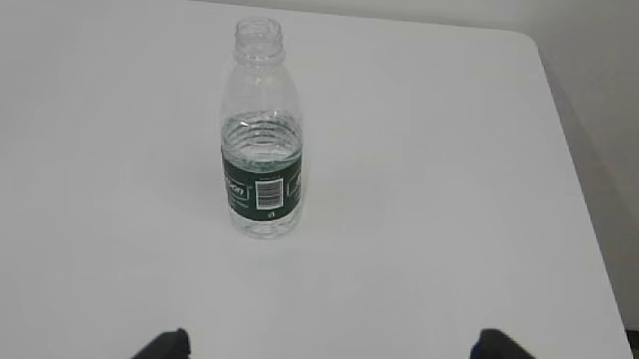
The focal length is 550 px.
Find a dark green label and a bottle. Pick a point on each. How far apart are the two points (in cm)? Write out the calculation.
Dark green label: at (260, 196), depth ≈ 41.1 cm
Bottle: at (260, 101), depth ≈ 36.7 cm
Offset across the image ≈ 6.0 cm
Depth offset = 41.1 - 36.7 = 4.4 cm
Straight-line distance = sqrt(offset across the image^2 + depth offset^2) = sqrt(6.0^2 + 4.4^2) = 7.4 cm
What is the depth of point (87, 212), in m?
0.463
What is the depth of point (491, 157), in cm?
54.4
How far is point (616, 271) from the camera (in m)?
1.041
